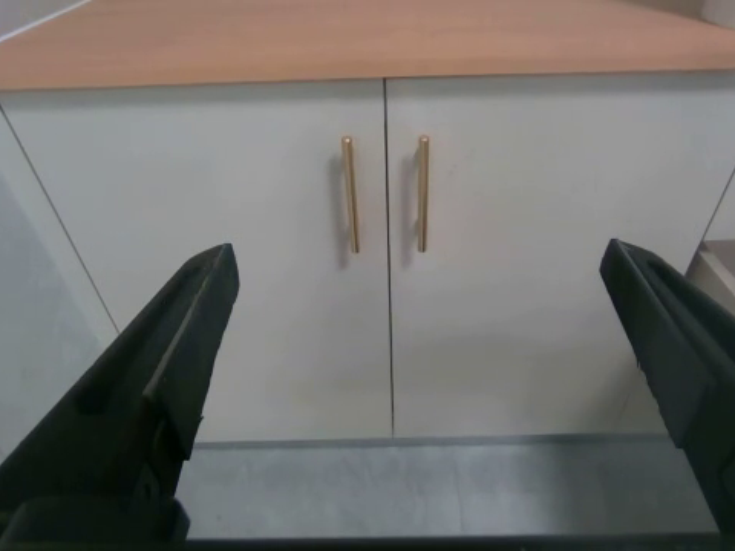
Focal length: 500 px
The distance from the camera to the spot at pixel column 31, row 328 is 0.630 m.
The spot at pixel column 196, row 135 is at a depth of 0.548 m.
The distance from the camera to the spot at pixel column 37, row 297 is 0.642 m.
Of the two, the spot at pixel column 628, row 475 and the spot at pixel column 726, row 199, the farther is the spot at pixel column 628, row 475.
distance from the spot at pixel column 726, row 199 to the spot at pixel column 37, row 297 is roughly 0.861 m
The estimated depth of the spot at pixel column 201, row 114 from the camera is 0.532 m.
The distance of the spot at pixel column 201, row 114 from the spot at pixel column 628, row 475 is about 0.981 m.
